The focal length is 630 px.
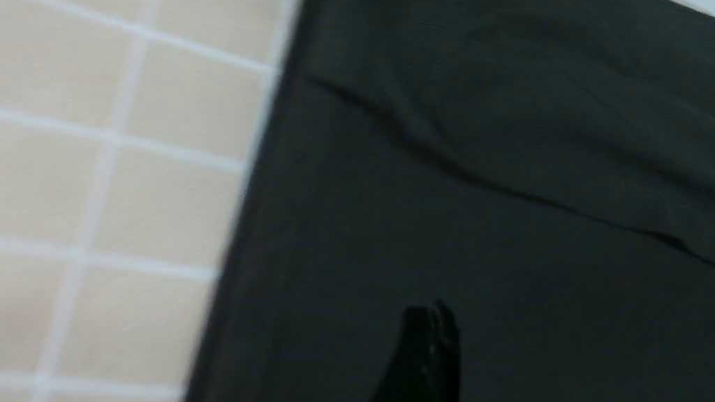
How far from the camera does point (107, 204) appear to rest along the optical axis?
0.212 metres

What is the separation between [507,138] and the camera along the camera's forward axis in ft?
0.890

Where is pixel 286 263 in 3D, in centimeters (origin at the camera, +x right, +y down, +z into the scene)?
(-2.6, 2.3, 23.2)

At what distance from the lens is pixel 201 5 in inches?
9.12

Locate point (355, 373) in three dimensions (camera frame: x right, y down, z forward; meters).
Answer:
(-0.001, 0.065, 0.238)

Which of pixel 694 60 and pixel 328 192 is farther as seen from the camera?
pixel 694 60

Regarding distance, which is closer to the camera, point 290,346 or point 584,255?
point 290,346

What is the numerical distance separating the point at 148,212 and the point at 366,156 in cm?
8.4

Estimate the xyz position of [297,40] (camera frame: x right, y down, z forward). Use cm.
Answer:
(-2.3, -6.2, 24.4)

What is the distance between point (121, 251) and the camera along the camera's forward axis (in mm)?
212

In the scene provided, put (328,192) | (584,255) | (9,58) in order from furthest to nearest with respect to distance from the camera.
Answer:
(584,255) > (328,192) > (9,58)

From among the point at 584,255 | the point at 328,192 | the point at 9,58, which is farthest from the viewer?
the point at 584,255

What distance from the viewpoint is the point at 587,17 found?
0.299 m

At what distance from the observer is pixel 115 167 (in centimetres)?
21.4

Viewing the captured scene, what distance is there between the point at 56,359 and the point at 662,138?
0.286m

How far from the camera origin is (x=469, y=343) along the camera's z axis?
26.0cm

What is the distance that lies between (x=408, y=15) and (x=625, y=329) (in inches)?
6.92

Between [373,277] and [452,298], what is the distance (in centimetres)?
3.7

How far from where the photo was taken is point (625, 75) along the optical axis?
31.0 centimetres

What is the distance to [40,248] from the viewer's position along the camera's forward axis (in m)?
0.203

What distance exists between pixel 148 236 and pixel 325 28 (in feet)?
0.337

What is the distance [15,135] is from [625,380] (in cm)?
26.9

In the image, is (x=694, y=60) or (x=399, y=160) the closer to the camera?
(x=399, y=160)
